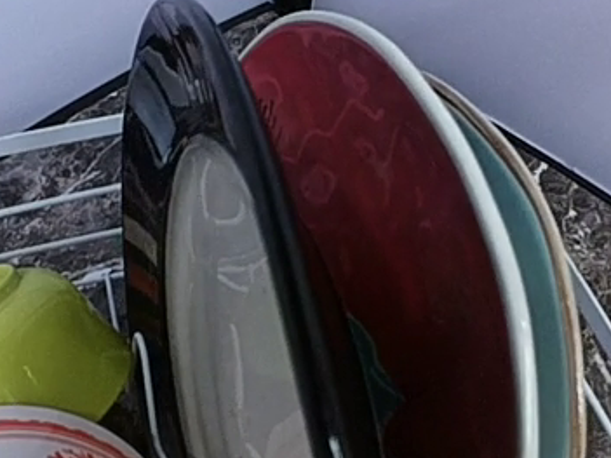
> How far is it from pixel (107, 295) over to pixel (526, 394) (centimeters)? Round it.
~28 cm
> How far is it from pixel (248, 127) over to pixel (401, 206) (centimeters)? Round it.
~6 cm
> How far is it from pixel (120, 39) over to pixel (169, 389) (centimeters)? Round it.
~36 cm
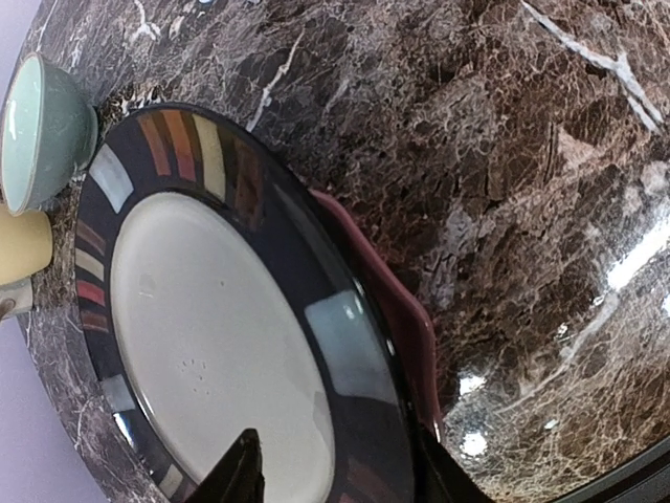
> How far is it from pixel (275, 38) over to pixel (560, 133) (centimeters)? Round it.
~13 cm
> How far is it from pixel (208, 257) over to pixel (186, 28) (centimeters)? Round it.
~14 cm
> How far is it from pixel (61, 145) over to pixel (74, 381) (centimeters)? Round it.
~26 cm
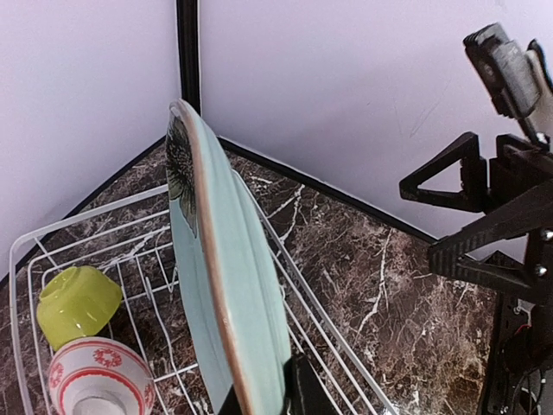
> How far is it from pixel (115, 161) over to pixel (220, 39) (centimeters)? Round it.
~31 cm
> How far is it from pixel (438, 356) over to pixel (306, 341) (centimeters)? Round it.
~20 cm
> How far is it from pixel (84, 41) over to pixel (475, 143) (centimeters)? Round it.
~51 cm
